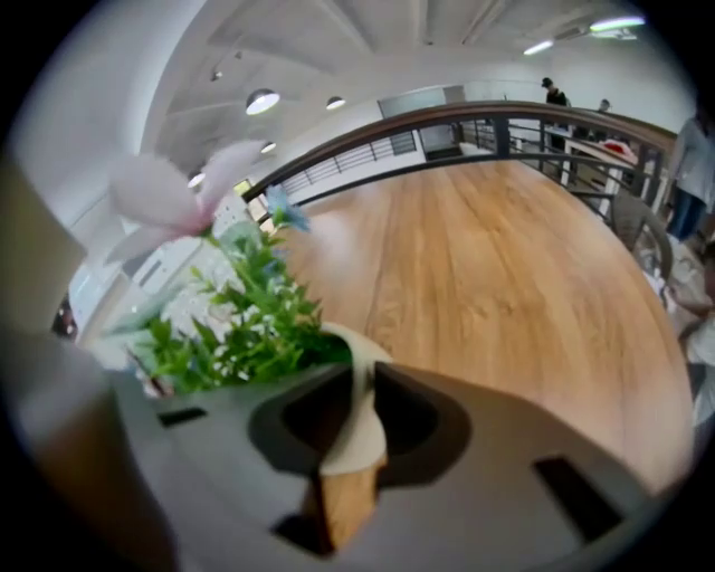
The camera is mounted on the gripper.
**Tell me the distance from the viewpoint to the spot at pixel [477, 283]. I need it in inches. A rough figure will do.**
7 inches, roughly.

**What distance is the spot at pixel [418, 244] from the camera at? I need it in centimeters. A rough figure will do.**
Roughly 28 centimeters from the viewpoint.

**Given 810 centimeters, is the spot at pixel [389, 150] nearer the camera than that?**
Yes

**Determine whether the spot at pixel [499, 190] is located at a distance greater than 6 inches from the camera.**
Yes

